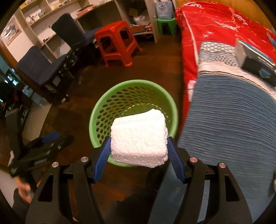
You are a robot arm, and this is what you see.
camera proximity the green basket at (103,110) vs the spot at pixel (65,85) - The green basket at (103,110).
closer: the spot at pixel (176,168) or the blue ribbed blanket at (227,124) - The spot at pixel (176,168).
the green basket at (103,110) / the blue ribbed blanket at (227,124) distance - 36.7 cm.
